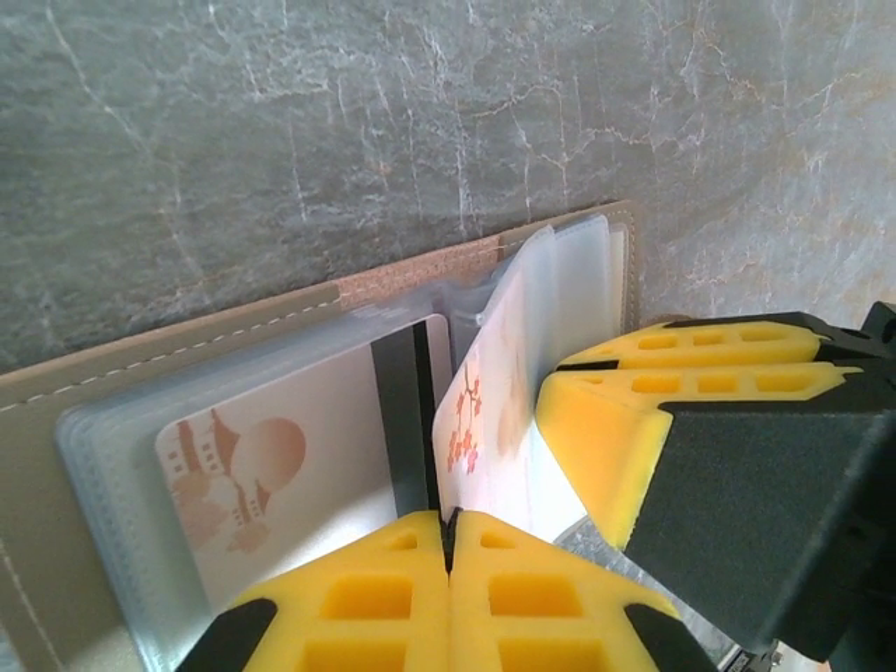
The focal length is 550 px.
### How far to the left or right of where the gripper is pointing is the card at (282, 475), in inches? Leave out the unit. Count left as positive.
1.1

